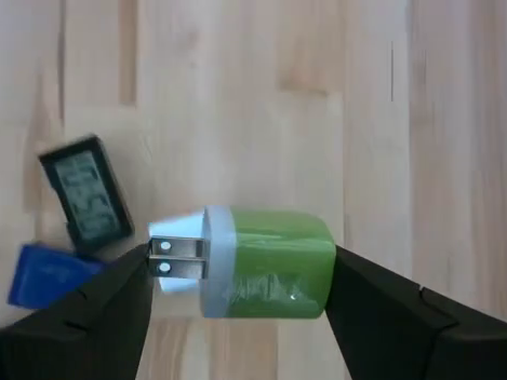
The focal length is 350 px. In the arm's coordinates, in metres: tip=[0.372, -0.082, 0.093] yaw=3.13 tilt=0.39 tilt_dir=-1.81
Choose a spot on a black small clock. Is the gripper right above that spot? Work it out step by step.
Black small clock: pixel (84, 200)
Going straight down, the gripper lands at: (239, 256)
Offset right in the image ≈ -0.069 m
Offset up in the image ≈ 0.019 m
Image right, in the arm's axes = (cos(yaw), sin(yaw)) = (cos(3.13), sin(3.13)) = (-1.000, 0.012)
Image up, in the arm's axes = (-sin(yaw), cos(yaw)) = (-0.012, -1.000)
Move = offset right × image right + offset up × image up = -0.069 × (-1.000, 0.012) + 0.019 × (-0.012, -1.000) = (0.069, -0.020) m
New position = tip + move = (0.372, -0.082) + (0.069, -0.020) = (0.441, -0.102) m
Length of the move = √(0.069² + (-0.020)²) = 0.072 m
Lined up (within 0.02 m)? 0.072 ≥ 0.02, so no
